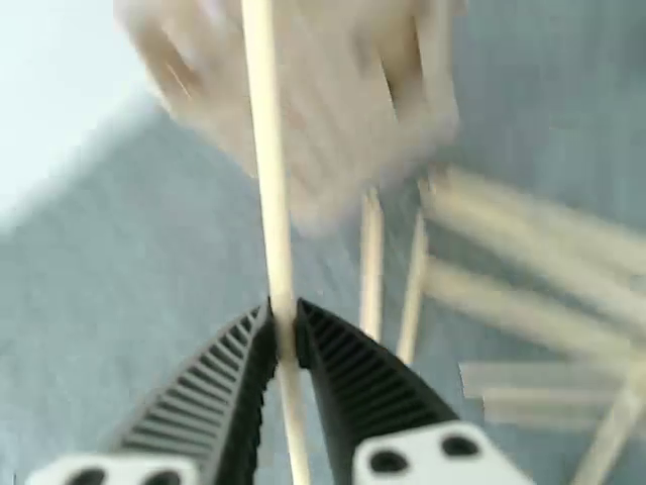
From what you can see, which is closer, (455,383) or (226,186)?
(455,383)

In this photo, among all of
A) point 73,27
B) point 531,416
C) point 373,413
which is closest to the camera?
point 373,413

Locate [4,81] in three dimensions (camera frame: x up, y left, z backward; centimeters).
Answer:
(13.0, 25.1, -36.0)

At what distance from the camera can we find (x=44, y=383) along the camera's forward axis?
0.368 metres

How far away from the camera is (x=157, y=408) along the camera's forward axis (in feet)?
0.285

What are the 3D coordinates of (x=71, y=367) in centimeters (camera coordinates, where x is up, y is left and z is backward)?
(-9.6, 19.9, -36.3)

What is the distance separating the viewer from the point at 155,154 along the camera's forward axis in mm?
378

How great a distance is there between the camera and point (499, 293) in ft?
0.918

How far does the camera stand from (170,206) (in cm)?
36.5

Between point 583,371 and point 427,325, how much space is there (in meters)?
0.089

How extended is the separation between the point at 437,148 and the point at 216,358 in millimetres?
248

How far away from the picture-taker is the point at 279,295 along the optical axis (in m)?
0.120

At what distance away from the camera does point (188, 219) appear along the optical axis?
0.358 metres

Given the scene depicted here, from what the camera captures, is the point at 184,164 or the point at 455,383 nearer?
the point at 455,383

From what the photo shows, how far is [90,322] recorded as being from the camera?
0.367 metres

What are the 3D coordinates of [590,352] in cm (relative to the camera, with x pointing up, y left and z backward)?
(-6.0, -15.2, -25.9)

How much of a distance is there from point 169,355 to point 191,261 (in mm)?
71

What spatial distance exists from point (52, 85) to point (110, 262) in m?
0.157

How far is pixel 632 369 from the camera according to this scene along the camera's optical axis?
251mm

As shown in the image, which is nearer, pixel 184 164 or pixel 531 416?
pixel 531 416

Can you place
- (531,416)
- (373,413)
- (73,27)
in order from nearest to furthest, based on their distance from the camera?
(373,413), (531,416), (73,27)

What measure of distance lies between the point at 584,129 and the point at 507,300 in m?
0.116

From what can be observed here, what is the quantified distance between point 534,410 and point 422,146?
0.178 metres
